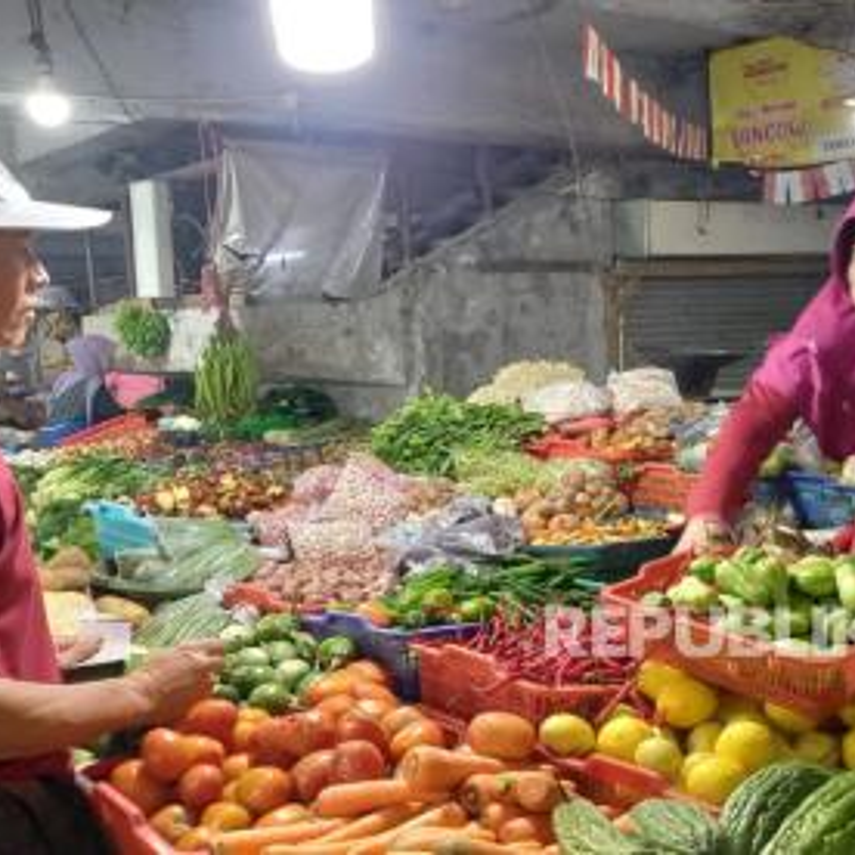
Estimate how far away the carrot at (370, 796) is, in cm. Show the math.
Opposite edges: (311, 806), (415, 792)
Physical size ~ 21.5 cm
Size in the image = sqrt((415 - 311)**2 + (806 - 792)**2) = 105 px
Focal length ~ 1140 px
Distance from the camera = focal length * physical size / size in the image = 1140 * 21.5 / 105 = 233.4 cm
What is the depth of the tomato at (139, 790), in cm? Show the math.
Opposite edges: (115, 764), (164, 804)
Physical size ~ 13.6 cm
Size in the image = sqrt((164 - 115)**2 + (804 - 764)**2) = 63 px
Distance from the camera = focal length * physical size / size in the image = 1140 * 13.6 / 63 = 246.1 cm
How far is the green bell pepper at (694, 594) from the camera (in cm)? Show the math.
Opposite edges: (666, 592), (717, 592)
Physical size ~ 10.6 cm
Size in the image = 717 - 666 = 51 px
Distance from the camera = focal length * physical size / size in the image = 1140 * 10.6 / 51 = 236.9 cm
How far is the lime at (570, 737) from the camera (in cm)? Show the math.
Opposite edges: (537, 734), (596, 734)
Physical size ~ 12.4 cm
Size in the image = 596 - 537 = 59 px
Distance from the camera = focal length * physical size / size in the image = 1140 * 12.4 / 59 = 239.6 cm
